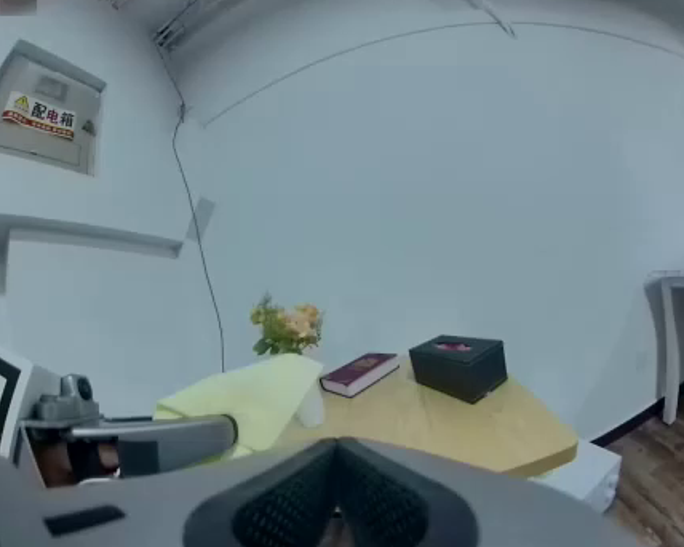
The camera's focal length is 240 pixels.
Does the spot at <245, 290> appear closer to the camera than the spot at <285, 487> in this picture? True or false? false
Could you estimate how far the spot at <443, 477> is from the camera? around 6 cm
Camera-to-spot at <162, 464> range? around 9 cm
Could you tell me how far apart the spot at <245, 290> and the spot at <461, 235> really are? around 87 cm
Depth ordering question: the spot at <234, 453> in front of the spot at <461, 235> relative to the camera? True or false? true
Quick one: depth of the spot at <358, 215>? around 91 cm
